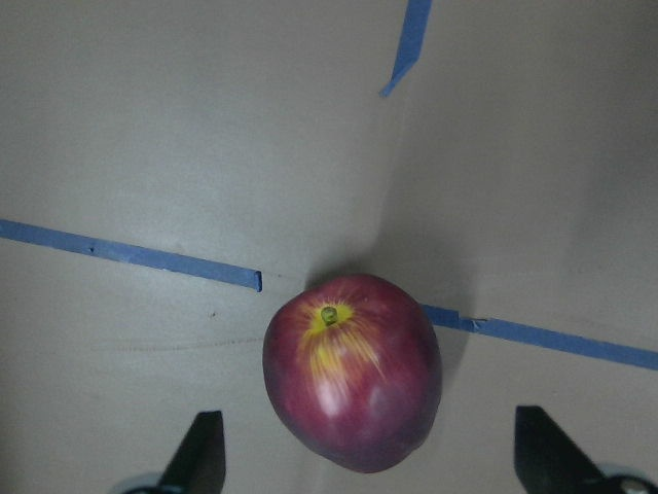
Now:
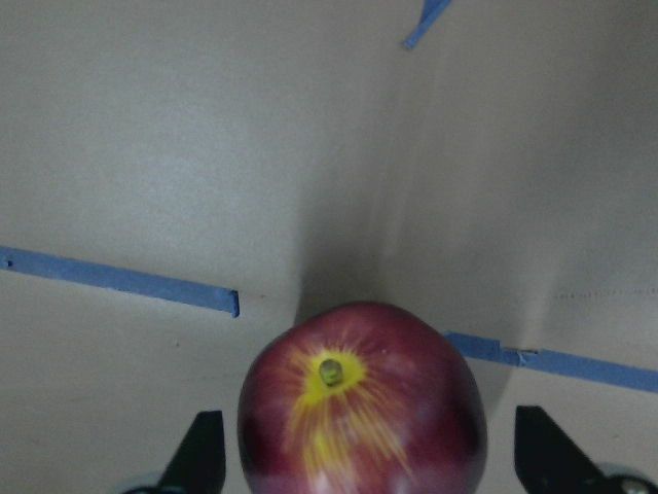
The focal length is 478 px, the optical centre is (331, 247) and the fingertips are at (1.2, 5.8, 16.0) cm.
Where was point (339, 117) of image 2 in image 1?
[337, 144]
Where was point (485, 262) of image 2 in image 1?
[444, 250]
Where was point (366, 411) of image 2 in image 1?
[352, 333]
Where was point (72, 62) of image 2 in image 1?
[147, 104]
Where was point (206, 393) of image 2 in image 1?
[233, 353]
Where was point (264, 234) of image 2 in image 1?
[282, 228]
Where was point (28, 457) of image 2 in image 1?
[89, 411]
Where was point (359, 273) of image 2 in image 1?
[352, 258]
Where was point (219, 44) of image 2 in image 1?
[253, 93]
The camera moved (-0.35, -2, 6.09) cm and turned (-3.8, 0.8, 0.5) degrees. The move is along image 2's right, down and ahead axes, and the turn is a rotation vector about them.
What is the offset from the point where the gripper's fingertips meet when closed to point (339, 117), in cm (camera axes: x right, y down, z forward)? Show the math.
Same point in image 1: (337, 144)
Lens distortion: small
Corrected for the turn = (337, 144) rotated by (3.8, -0.8, -0.5) degrees = (329, 110)
Shift in x = 329 - 339 = -10 px
Pixels from centre = 329 - 331 = -2 px
Depth = (focal length * move right - pixels from centre * move ahead) / shift = (478 * (-0.35) - (-2) * 6.09) / (-10) = (-167.3 - (-12.18)) / (-10) = -155.12 / (-10) = 15.5 cm
Right of the camera = (x - centre x) * depth / focal length = (339 - 331) * 15.5 / 478 = 0.3 cm
Down from the camera = (y - centre y) * depth / focal length = (117 - 247) * 15.5 / 478 = -4.2 cm
From the fingertips = (right, down, depth) - fingertips = (0.3, -4.2, 15.5) - (1.2, 5.8, 16.0) = (-0.9, -10.0, -0.5) cm
Between the fingers? no
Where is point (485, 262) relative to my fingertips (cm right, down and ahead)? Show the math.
Same point in image 1: (444, 250)
Lens distortion: small
Corrected for the turn = (444, 250) rotated by (3.8, -0.8, -0.5) degrees = (437, 217)
Shift in x = 437 - 485 = -48 px
Pixels from centre = 437 - 331 = 106 px
Depth = (focal length * move right - pixels from centre * move ahead) / shift = (478 * (-0.35) - 106 * 6.09) / (-48) = (-167.3 - 645.54) / (-48) = -812.84 / (-48) = 16.9 cm
Right of the camera = (x - centre x) * depth / focal length = (485 - 331) * 16.9 / 478 = 5.4 cm
Down from the camera = (y - centre y) * depth / focal length = (262 - 247) * 16.9 / 478 = 0.5 cm
From the fingertips = (right, down, depth) - fingertips = (5.4, 0.5, 16.9) - (1.2, 5.8, 16.0) = (4.2, -5.3, 0.9) cm
Between the fingers? no
